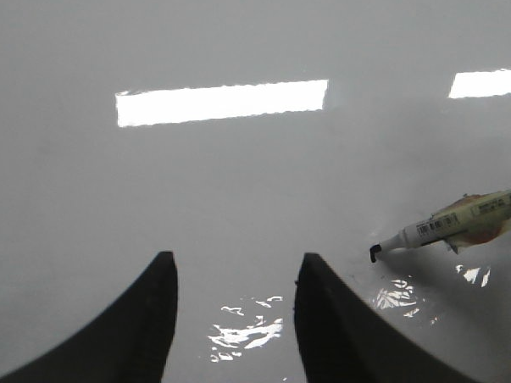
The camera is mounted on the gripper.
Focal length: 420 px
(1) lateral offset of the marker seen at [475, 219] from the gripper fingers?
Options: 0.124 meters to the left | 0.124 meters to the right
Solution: 0.124 meters to the right
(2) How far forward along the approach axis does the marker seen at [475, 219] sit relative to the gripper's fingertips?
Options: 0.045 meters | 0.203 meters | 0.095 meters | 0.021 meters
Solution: 0.095 meters
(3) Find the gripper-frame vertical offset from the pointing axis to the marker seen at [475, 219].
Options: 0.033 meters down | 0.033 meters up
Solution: 0.033 meters down
